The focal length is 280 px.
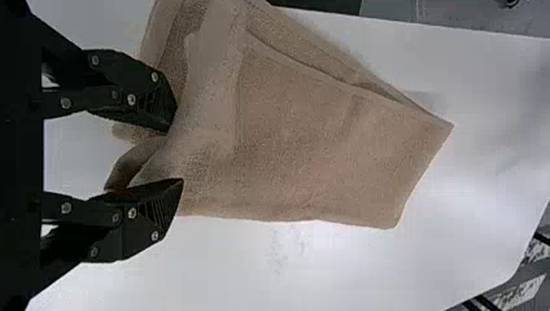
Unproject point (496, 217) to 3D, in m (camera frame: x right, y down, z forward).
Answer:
(0.457, 0.133, 0.588)

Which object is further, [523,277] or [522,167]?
[523,277]

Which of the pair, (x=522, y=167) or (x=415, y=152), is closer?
(x=415, y=152)

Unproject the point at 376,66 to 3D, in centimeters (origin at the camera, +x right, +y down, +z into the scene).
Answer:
(11.4, -10.2, 32.7)

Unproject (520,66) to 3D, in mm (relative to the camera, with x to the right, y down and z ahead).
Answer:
(379, -137, 438)

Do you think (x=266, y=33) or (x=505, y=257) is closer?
(x=266, y=33)

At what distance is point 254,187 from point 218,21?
0.16 m

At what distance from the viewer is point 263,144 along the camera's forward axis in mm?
288

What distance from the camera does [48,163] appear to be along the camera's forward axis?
0.23m

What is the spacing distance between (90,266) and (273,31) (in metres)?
0.29

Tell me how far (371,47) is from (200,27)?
0.19 metres

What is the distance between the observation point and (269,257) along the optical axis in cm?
36.8

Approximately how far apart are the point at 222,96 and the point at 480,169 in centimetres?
48.7

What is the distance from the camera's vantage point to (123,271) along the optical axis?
0.957ft

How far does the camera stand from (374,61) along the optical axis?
12.71 inches

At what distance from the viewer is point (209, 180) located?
27.1 centimetres

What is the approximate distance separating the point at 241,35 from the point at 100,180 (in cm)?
18.0

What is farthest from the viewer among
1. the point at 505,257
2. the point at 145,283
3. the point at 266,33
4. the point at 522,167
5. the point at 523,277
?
the point at 523,277

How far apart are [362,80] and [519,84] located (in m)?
0.33

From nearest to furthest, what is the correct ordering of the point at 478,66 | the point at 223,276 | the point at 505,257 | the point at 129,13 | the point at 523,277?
the point at 129,13, the point at 223,276, the point at 478,66, the point at 505,257, the point at 523,277

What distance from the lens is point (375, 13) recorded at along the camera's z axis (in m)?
1.21

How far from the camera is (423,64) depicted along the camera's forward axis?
356 mm

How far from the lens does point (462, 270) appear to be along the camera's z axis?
61.5 centimetres
